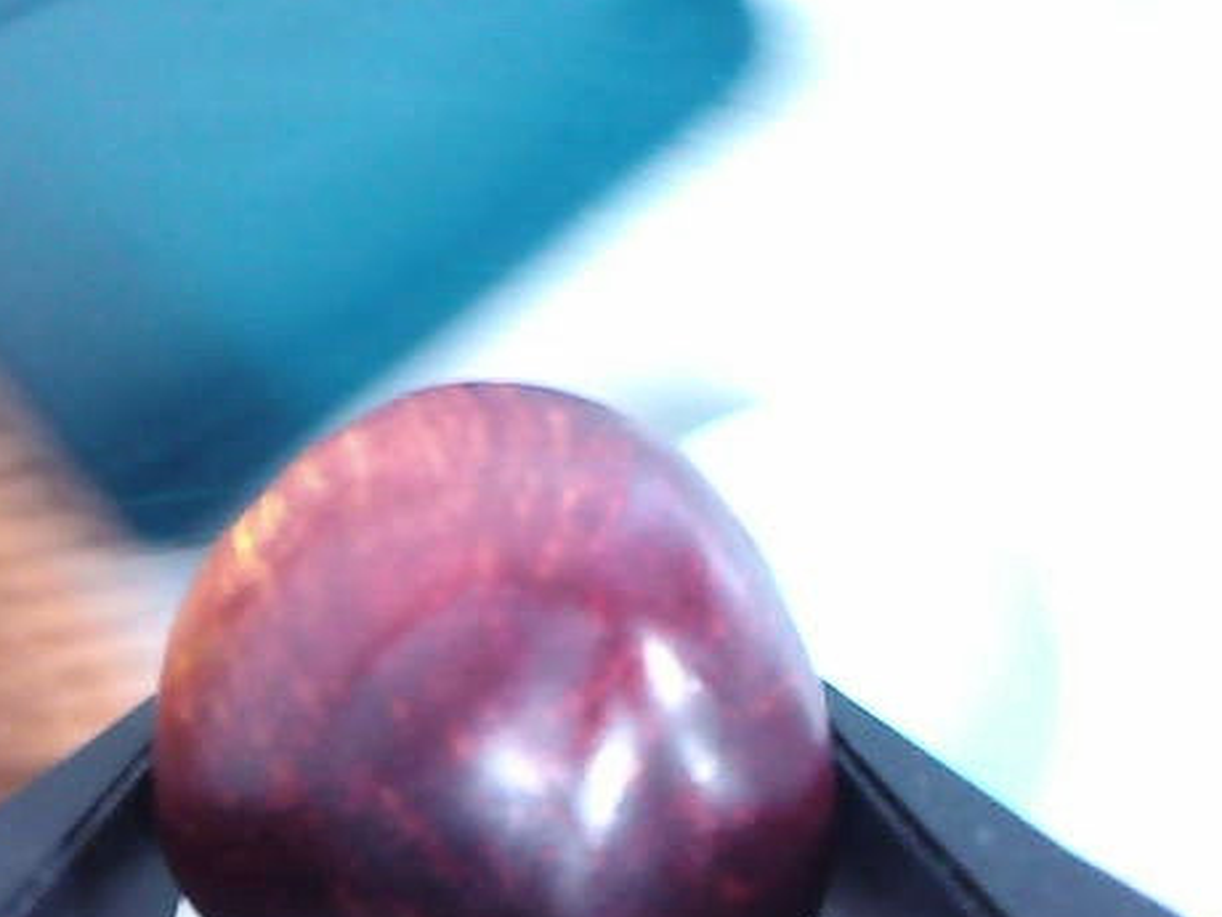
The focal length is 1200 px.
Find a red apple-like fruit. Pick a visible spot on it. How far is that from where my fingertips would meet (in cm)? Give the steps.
Where the fingertips would meet: at (508, 711), depth ≈ 12.3 cm
Red apple-like fruit: at (492, 753), depth ≈ 8.7 cm
Forward = object depth - fingertip depth = 8.7 - 12.3 = -3.6 cm
Right of the fingertips ≈ -0.1 cm
Down from the fingertips ≈ -0.6 cm
Distance = sqrt(forward^2 + right^2 + down^2) = sqrt((-3.6)^2 + (-0.1)^2 + (-0.6)^2) = 3.7 cm
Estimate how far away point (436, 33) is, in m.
0.37
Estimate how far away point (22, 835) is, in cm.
9.0
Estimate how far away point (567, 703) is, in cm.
8.8
